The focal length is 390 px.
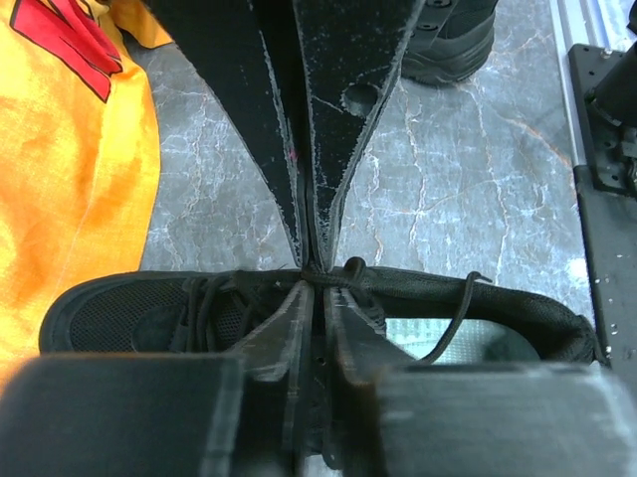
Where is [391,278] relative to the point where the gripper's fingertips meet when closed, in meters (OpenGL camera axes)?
(0.032, 0.001, -0.029)

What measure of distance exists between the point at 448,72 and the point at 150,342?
34.4 cm

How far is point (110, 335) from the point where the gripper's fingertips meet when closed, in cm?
11.3

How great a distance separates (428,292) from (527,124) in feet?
0.90

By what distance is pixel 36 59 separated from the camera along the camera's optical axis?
0.810 feet

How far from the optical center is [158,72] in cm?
36.9

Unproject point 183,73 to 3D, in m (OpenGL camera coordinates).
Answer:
(-0.134, 0.160, -0.370)

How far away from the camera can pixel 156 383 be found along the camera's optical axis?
0.04 m

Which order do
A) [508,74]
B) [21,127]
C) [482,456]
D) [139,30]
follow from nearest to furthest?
1. [482,456]
2. [21,127]
3. [139,30]
4. [508,74]

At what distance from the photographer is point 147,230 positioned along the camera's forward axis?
11.41 inches

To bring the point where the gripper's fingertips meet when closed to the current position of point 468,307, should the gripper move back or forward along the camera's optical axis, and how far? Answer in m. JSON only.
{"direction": "forward", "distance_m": 0.047}

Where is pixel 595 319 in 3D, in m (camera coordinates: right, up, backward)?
(0.202, -0.059, -0.287)

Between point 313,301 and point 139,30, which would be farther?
point 139,30

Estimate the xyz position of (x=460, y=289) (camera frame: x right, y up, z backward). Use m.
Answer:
(0.067, -0.025, -0.192)

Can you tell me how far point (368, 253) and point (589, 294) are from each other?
0.567 feet

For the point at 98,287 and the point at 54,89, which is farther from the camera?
the point at 54,89

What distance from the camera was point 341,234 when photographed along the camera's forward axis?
0.30m

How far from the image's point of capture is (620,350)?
0.906ft

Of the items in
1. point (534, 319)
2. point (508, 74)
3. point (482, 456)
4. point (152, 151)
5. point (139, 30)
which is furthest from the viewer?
point (508, 74)

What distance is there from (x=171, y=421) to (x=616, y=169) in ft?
1.38

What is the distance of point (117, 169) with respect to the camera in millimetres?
290

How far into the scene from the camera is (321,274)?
5.53 inches

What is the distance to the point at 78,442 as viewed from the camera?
30mm

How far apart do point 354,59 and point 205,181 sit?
0.864ft

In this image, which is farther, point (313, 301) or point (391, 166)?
point (391, 166)

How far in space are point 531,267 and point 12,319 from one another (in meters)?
0.35

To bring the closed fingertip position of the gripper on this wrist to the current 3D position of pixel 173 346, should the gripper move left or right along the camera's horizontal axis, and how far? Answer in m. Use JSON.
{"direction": "left", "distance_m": 0.069}
